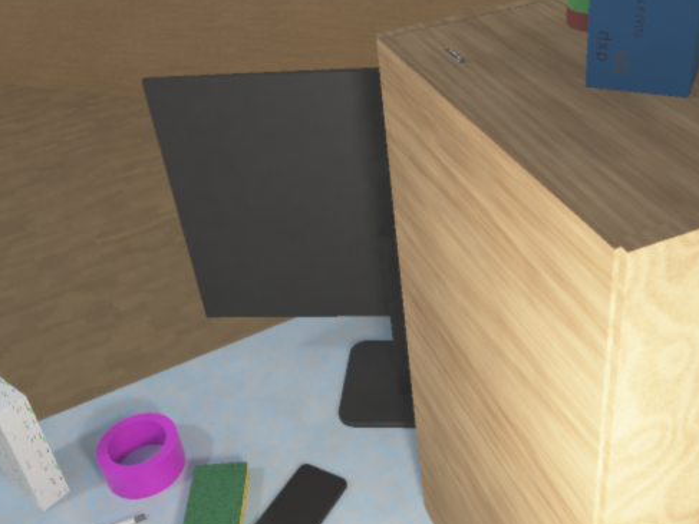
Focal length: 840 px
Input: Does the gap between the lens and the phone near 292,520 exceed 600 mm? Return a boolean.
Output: true
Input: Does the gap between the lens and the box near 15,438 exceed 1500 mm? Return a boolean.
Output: false
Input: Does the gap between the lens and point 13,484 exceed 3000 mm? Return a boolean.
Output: false
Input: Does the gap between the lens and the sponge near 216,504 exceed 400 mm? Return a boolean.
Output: true
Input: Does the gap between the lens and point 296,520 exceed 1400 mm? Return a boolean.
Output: false
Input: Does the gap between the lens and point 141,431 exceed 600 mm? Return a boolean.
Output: true
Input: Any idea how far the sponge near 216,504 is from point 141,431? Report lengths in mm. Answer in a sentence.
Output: They're about 175 mm apart.
